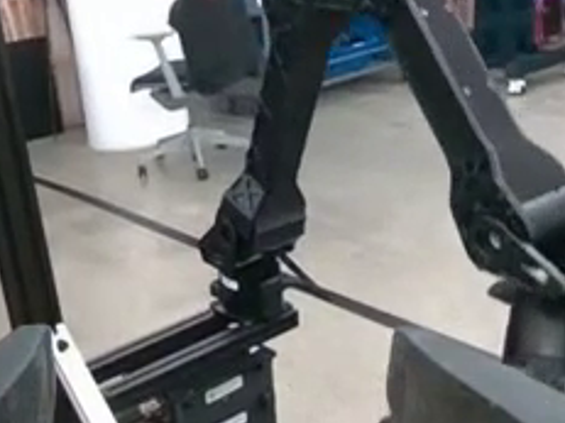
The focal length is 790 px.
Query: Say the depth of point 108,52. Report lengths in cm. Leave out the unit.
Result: 432.1
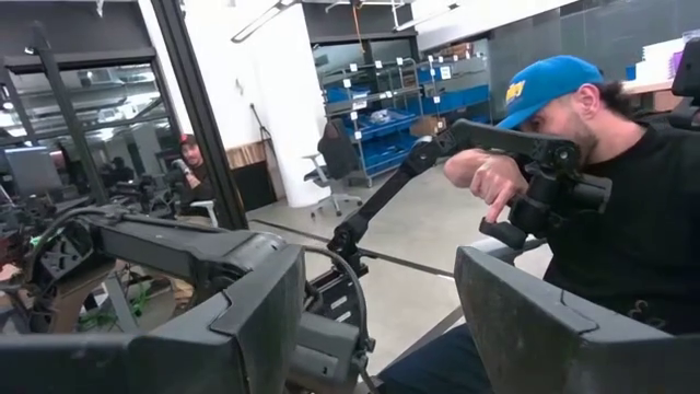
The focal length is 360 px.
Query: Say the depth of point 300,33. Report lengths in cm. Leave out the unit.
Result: 461.0
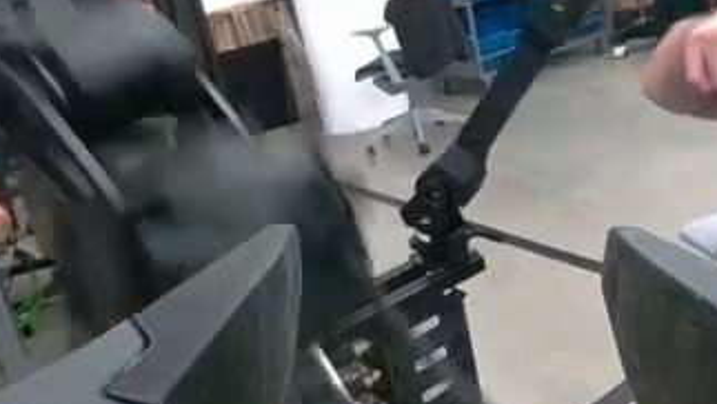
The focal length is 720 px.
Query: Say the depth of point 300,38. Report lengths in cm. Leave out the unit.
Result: 466.2
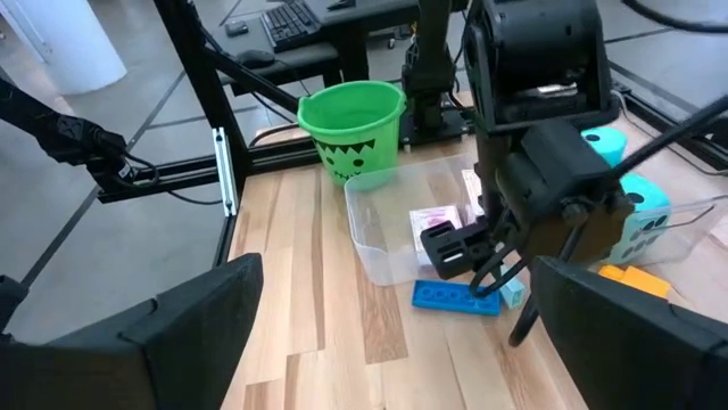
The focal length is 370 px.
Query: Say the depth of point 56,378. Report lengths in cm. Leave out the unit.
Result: 4.4
